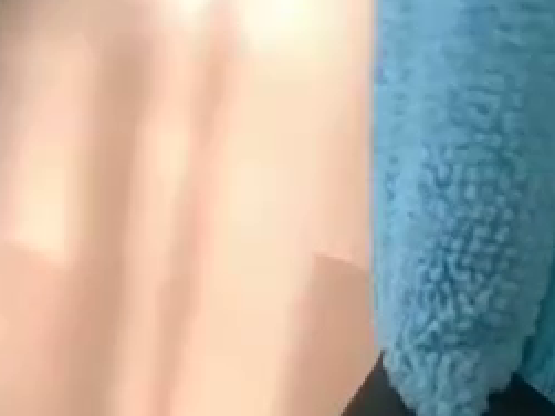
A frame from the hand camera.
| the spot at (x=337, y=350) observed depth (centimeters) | 14.9 |
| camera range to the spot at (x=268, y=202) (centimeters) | 15.8 |
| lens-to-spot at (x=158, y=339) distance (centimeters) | 18.7 |
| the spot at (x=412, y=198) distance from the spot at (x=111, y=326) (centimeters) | 12.7 |
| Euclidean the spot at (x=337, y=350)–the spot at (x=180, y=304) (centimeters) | 4.8 |
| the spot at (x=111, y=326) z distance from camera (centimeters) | 20.0 |
